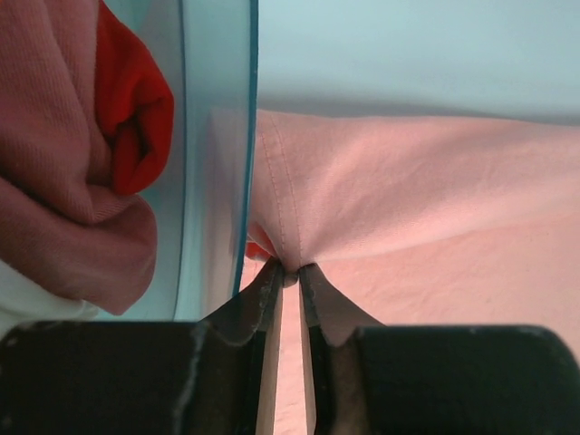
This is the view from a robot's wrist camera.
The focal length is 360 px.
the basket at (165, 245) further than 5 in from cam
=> Yes
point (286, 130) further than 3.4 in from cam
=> Yes
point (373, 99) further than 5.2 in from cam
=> Yes
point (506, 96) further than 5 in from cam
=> Yes
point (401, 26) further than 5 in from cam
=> Yes
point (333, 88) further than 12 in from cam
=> No
